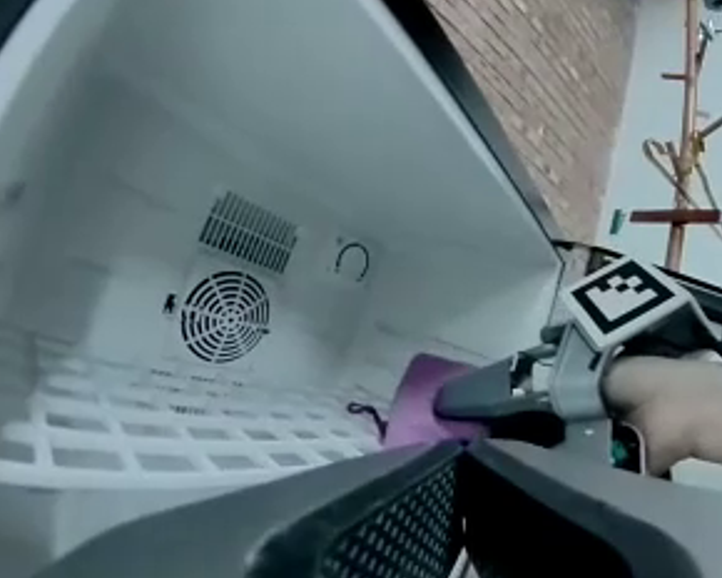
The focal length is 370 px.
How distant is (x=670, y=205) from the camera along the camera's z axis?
1.092 m

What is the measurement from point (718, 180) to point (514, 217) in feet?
4.582

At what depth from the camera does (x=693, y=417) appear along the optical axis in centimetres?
14.2

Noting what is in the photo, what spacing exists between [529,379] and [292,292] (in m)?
0.238

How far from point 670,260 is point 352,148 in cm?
66.8

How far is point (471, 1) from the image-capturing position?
892mm

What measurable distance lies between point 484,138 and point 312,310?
0.263 m

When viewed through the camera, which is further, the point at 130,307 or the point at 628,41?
the point at 628,41

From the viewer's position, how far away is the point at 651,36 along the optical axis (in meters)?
1.301

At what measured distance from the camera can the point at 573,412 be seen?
173 mm

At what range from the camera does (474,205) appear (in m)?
0.253

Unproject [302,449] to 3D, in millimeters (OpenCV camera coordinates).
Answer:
(-39, 100, 235)

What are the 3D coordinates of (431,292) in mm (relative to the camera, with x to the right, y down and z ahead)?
(74, 4, 396)

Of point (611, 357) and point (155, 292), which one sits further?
point (155, 292)

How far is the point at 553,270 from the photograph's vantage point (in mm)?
312

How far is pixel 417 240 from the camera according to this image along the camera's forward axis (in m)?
0.405

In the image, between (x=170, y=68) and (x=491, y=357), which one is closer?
(x=170, y=68)

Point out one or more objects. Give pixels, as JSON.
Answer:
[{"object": "white wire shelf", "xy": [140, 429]}, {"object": "cloth", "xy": [429, 392]}]
